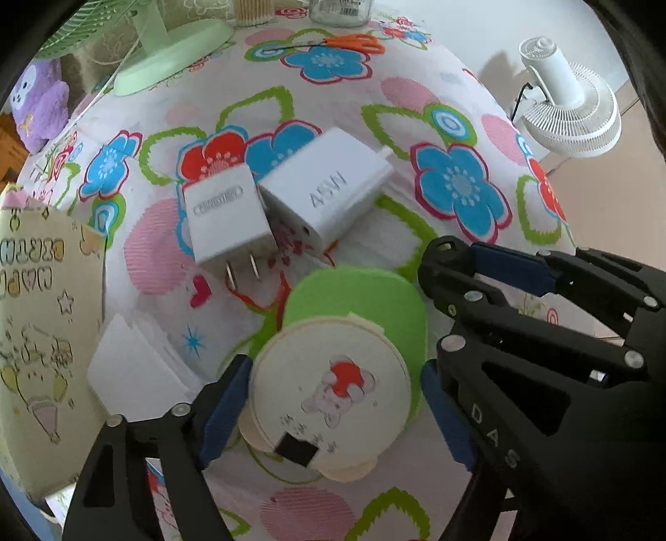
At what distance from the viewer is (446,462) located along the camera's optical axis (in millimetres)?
119

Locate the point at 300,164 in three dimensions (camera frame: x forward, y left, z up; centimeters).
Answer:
(11.5, 1.7, 6.3)

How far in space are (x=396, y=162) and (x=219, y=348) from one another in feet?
0.50

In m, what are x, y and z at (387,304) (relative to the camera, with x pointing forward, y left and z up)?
(0.124, -0.026, -0.007)

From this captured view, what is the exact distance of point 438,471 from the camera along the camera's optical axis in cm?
11.7

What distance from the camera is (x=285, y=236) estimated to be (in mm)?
135

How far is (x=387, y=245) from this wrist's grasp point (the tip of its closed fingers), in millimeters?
67

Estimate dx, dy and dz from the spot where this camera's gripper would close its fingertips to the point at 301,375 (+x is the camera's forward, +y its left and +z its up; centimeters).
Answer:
(-2.7, 1.4, -0.1)

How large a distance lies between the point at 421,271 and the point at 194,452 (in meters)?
0.12

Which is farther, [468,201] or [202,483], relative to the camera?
[468,201]

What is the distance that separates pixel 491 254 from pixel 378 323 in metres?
0.07

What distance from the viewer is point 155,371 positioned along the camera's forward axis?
115 mm

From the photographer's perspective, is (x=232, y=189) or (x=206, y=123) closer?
(x=232, y=189)

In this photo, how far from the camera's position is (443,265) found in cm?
12.3

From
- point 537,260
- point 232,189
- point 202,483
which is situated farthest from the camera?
point 232,189

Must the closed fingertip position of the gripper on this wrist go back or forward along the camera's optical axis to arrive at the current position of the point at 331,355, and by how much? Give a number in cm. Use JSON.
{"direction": "back", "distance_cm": 2.4}

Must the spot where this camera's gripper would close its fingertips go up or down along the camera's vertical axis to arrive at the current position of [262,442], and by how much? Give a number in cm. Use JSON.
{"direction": "down", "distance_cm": 3.2}

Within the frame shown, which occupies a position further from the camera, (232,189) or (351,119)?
(351,119)

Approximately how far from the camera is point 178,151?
0.14 m

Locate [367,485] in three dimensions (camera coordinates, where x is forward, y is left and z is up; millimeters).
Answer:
(114, -18, -111)

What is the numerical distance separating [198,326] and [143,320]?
4.0 cm

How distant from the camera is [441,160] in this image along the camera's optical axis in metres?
0.15

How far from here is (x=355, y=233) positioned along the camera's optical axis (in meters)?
0.14

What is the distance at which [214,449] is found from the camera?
64 millimetres

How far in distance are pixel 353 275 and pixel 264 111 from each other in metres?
0.14

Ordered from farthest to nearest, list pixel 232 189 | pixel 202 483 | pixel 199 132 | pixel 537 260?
pixel 199 132 > pixel 232 189 > pixel 537 260 > pixel 202 483

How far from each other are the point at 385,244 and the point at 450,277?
4.5 cm
